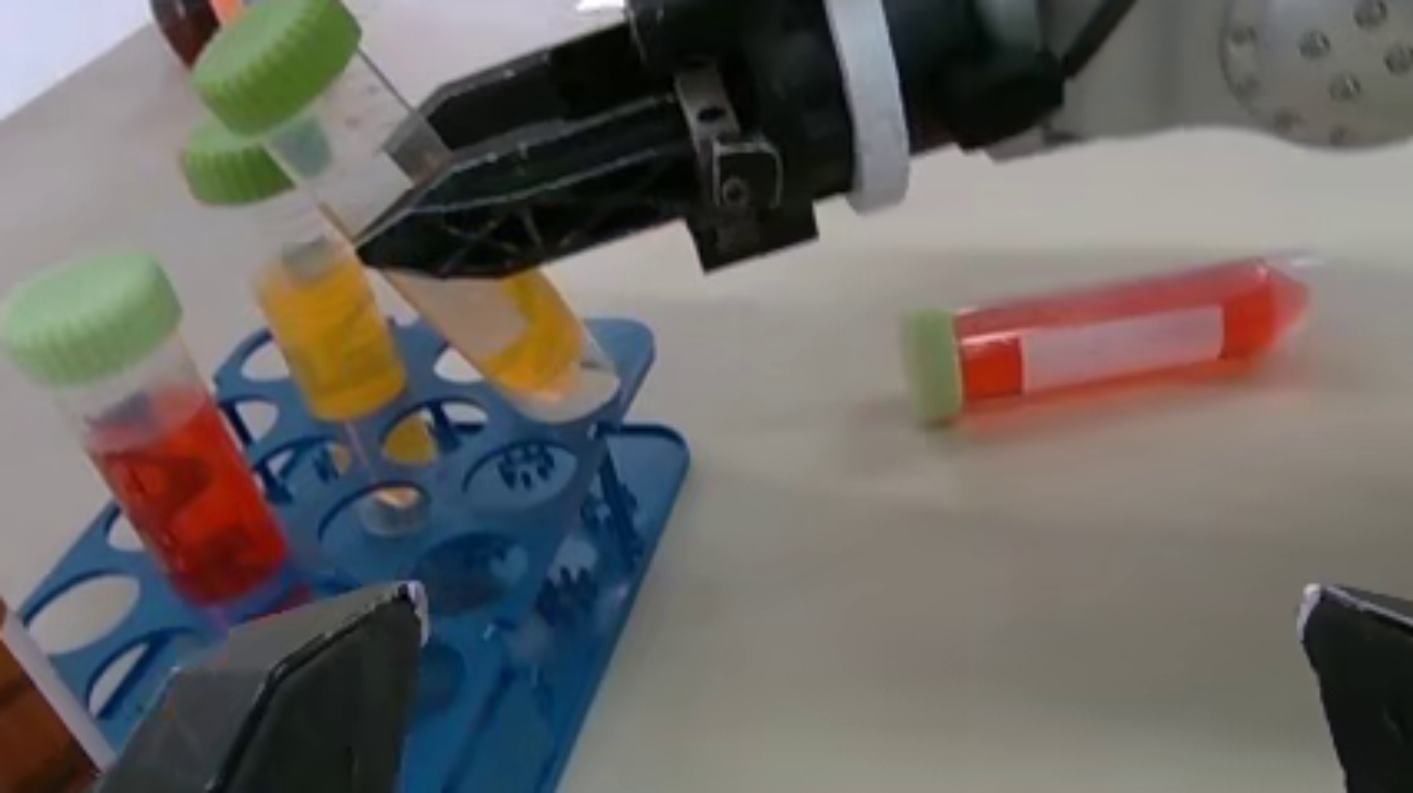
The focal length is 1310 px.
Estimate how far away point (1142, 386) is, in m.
0.36
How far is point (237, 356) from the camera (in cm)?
37.1
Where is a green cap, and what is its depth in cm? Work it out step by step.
Position in the image: (84, 320)
Opposite edges: (11, 356), (169, 277)
Apparent size = sqrt((169 - 11)**2 + (356 - 277)**2) = 177 px
Real size ~ 3.3 cm
Depth = focal length * real size / apparent size = 1310 * 3.3 / 177 = 24.4 cm
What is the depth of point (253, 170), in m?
0.29
